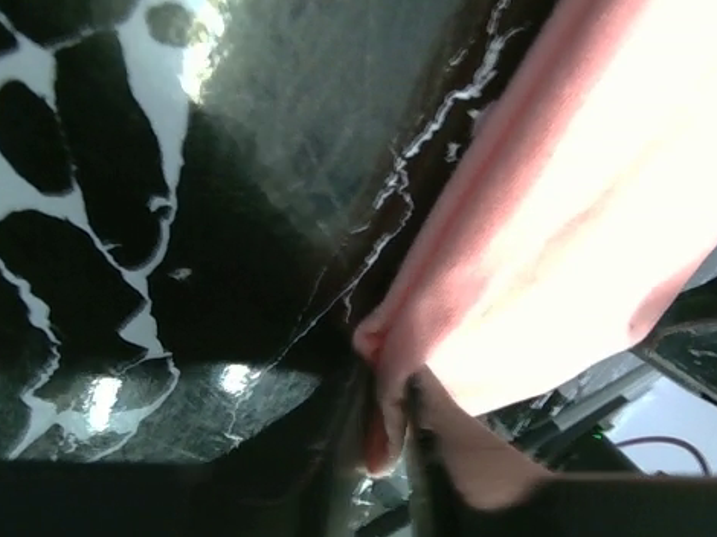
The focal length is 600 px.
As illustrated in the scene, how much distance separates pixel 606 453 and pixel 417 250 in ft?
1.549

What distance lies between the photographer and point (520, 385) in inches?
7.39

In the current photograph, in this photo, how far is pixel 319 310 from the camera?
0.124 m

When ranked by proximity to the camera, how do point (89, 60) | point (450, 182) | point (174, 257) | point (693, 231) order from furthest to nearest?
point (693, 231) → point (450, 182) → point (174, 257) → point (89, 60)

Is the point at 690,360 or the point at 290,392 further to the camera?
the point at 690,360

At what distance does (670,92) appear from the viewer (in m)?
0.126

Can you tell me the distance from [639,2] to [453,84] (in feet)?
0.108

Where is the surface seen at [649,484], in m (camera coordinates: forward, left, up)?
(0.033, -0.017, -0.012)

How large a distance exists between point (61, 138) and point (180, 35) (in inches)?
0.68

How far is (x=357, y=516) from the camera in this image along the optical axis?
253mm

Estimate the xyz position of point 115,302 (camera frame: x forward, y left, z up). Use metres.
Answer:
(0.088, 0.035, -0.005)

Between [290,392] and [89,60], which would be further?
[290,392]

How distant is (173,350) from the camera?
0.337 feet

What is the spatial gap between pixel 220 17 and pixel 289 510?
0.055 m

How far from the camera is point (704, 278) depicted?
0.417m

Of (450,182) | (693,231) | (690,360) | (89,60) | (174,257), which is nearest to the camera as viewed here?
(89,60)

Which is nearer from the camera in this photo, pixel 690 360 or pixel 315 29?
pixel 315 29

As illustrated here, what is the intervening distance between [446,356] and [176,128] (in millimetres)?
87

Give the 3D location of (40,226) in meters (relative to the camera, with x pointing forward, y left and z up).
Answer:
(0.072, 0.038, 0.005)

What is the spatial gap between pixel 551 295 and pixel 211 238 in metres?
0.106

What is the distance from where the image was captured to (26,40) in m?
0.059

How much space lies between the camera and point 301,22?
0.250ft

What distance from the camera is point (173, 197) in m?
0.082
